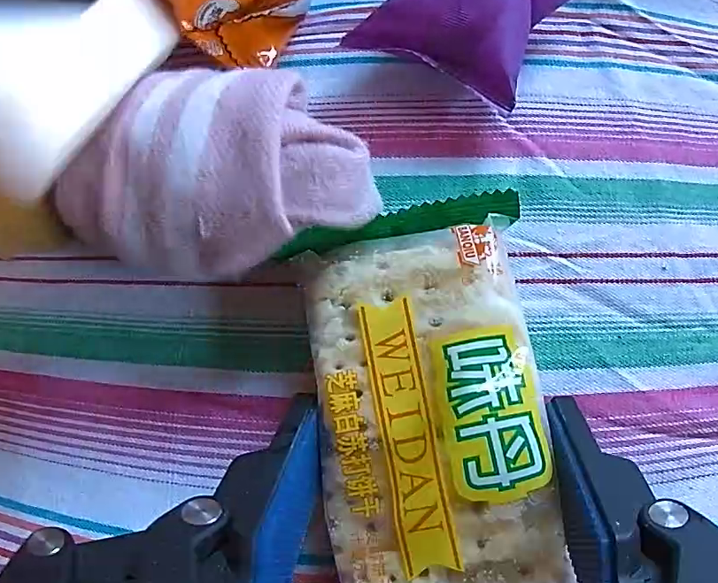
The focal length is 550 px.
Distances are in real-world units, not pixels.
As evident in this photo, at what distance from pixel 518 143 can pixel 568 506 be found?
10.4 centimetres

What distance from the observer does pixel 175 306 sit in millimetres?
143

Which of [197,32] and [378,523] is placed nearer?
[378,523]

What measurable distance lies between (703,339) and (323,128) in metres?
0.110

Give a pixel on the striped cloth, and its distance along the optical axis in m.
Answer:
(700,265), 0.130 m

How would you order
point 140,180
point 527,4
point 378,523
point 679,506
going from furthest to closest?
point 527,4, point 140,180, point 378,523, point 679,506

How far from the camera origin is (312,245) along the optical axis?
0.124m

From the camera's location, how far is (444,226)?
0.121 metres

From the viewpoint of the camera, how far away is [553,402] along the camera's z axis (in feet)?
0.352

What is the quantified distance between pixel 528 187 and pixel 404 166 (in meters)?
0.036

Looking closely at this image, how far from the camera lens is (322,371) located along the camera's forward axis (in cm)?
11.6

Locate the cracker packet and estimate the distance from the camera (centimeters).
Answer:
(435, 442), 10.3 centimeters

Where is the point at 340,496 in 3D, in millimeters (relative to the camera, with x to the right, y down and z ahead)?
(-5, 41, 105)

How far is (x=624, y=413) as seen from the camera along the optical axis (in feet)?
0.391

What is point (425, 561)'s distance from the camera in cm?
9.5

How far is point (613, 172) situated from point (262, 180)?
0.100 meters

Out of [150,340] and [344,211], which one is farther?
[150,340]

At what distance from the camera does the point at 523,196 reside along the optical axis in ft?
0.473

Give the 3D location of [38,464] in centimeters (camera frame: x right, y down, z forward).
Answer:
(-9.2, 4.9, 12.9)
